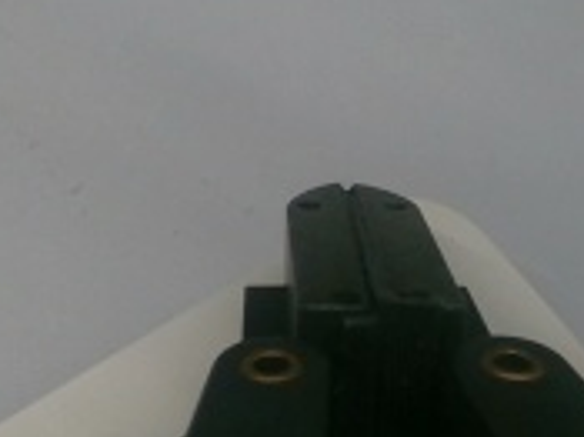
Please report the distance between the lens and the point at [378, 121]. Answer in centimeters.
16.4 centimeters
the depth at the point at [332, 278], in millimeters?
81 millimeters
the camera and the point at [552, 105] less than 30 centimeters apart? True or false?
true
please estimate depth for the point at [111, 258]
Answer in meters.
0.145 meters
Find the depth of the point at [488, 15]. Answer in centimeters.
18.0 centimeters
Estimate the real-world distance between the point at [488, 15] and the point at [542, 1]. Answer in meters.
0.015 meters
